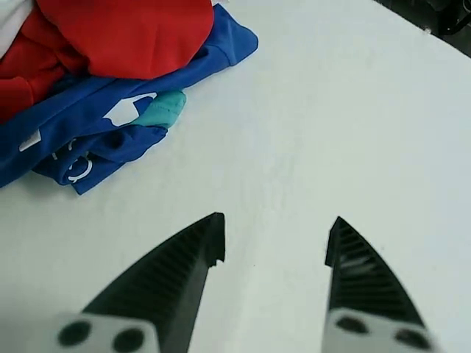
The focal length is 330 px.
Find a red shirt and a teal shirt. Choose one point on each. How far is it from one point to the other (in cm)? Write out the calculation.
Red shirt: at (126, 30), depth ≈ 20.2 cm
Teal shirt: at (163, 110), depth ≈ 26.2 cm
Gap across the image ≈ 3.7 cm
Depth gap = 26.2 − 20.2 = 6.0 cm
Straight-line distance = √(gap across the image² + depth gap²) = √(3.7² + 6.0²) = 7.0 cm
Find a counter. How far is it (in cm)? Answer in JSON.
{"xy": [331, 110], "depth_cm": 36.3}
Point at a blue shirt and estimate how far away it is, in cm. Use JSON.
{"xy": [82, 118], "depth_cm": 21.2}
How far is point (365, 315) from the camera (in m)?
0.082
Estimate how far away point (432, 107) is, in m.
0.422
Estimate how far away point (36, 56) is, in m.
0.218
